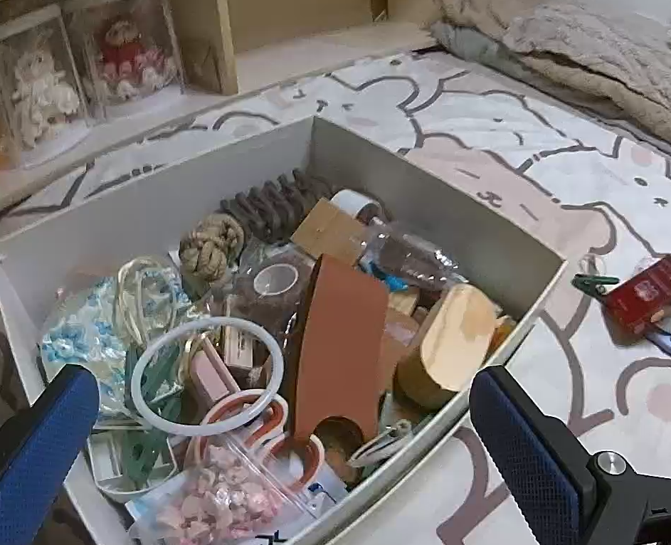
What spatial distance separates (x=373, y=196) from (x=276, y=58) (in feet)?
1.818

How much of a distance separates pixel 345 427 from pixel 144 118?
566 millimetres

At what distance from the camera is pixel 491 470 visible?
271mm

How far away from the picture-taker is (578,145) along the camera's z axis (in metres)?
0.626

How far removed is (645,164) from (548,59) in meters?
0.309

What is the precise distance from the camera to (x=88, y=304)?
0.240 metres

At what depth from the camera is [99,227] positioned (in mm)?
295

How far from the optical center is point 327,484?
205 mm

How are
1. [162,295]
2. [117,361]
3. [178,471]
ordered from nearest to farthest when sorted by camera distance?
[178,471]
[117,361]
[162,295]

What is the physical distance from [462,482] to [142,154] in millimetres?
512

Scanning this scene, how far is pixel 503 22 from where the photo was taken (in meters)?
0.815

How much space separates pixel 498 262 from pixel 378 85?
20.99 inches

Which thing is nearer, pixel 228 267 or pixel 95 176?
pixel 228 267

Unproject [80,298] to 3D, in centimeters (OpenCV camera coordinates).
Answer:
(-15.7, 1.8, 24.1)

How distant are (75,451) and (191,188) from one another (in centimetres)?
28.2

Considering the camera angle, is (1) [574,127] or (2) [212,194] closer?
(2) [212,194]

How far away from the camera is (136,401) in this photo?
0.200m

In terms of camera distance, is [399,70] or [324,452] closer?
[324,452]

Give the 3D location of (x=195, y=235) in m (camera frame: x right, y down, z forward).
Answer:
(-0.101, -0.026, 0.306)

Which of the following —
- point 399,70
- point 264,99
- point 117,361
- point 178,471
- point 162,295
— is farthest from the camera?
point 399,70

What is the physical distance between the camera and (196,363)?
227mm

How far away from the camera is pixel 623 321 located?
351 millimetres

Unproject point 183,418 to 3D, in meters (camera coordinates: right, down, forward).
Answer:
(-0.084, 0.085, 0.230)
